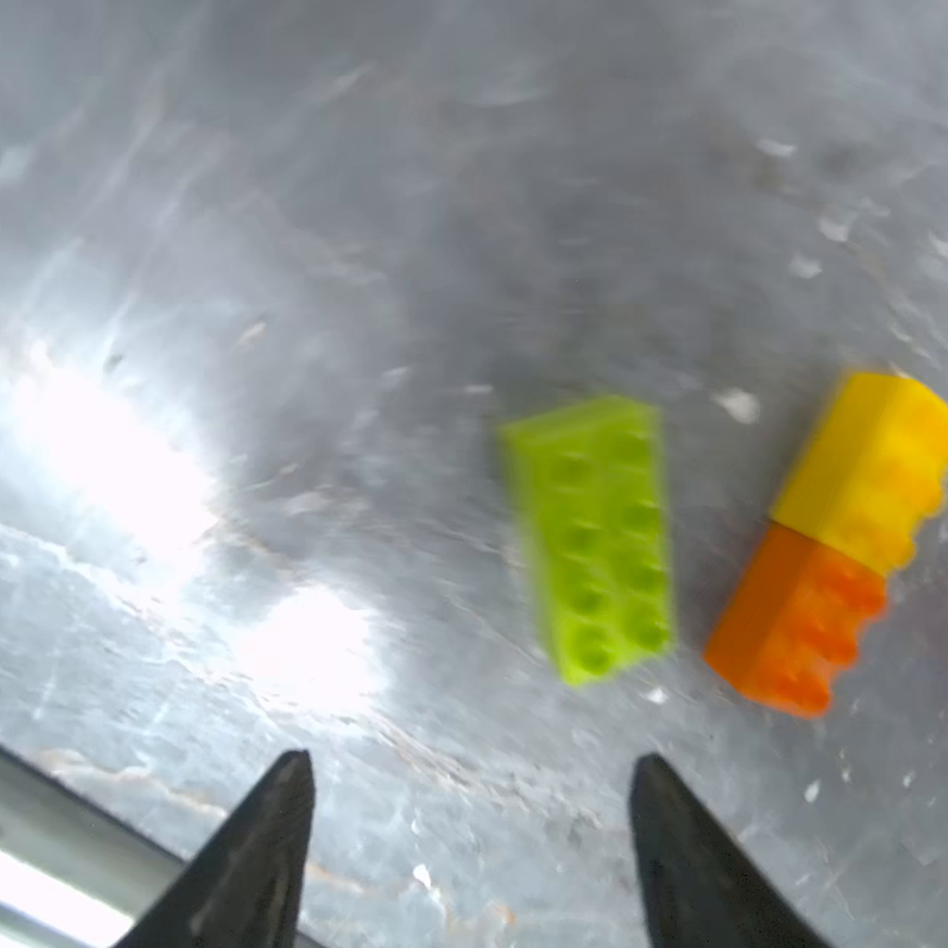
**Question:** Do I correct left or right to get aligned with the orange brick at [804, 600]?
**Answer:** right

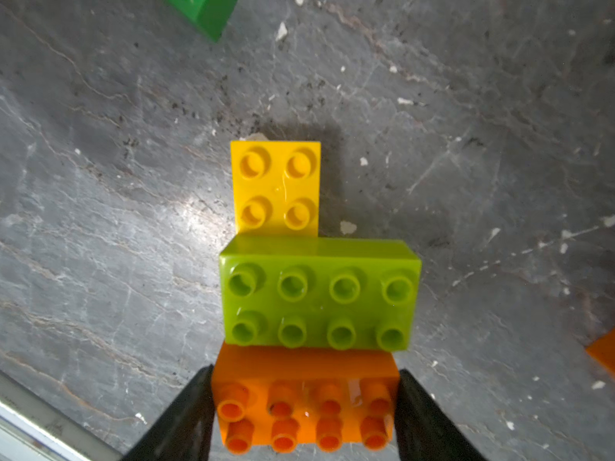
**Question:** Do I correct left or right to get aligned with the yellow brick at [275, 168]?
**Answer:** left

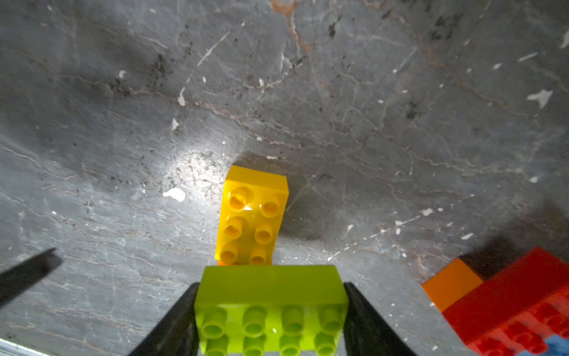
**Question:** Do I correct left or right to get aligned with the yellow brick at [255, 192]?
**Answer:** left

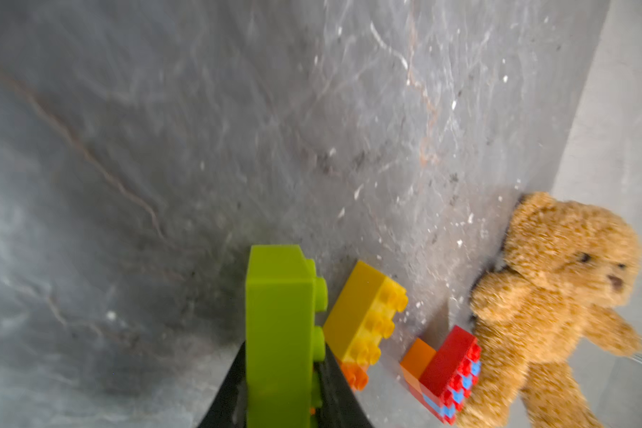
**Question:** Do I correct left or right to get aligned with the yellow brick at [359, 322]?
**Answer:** right

